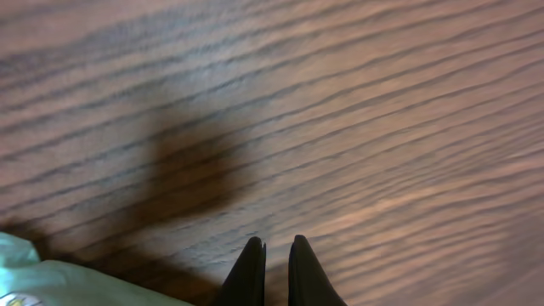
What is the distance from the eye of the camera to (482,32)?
0.495 ft

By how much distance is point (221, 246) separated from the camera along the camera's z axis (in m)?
0.121

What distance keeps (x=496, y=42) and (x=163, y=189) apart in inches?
7.57

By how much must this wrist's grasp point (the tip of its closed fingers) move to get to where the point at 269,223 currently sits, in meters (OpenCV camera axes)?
(-0.001, -0.002, 0.031)

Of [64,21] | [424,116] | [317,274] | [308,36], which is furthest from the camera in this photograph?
[424,116]

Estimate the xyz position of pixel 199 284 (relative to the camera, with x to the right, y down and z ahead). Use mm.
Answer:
(-32, 57, 120)

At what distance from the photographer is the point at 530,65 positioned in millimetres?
163

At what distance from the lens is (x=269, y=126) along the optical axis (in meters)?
0.122

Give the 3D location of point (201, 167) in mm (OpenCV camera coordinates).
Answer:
(-30, 6, 116)

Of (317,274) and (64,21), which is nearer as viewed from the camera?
(317,274)

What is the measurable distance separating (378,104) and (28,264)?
160 mm

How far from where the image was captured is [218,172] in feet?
0.386

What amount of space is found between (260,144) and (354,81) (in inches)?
2.17

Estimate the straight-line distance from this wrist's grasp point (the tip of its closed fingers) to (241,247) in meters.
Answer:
0.032

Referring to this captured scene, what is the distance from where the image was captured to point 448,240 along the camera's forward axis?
0.157 metres

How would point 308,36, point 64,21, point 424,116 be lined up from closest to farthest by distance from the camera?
point 64,21 < point 308,36 < point 424,116

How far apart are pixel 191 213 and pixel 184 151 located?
26mm

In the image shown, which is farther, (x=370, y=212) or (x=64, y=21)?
(x=370, y=212)

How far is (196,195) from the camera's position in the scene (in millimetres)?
116

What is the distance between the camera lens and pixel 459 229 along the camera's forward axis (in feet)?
0.521

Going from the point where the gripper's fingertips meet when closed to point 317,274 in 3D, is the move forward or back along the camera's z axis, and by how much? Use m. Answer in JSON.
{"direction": "back", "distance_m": 0.025}

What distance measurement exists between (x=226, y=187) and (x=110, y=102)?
5.6cm

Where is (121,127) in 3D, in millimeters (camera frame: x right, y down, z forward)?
(-58, -10, 106)

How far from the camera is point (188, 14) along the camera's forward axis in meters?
0.109

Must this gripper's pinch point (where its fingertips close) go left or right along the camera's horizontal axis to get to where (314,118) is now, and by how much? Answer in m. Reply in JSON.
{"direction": "right", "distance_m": 0.020}

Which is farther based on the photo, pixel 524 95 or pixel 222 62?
pixel 524 95

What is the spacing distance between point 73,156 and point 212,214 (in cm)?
5.7
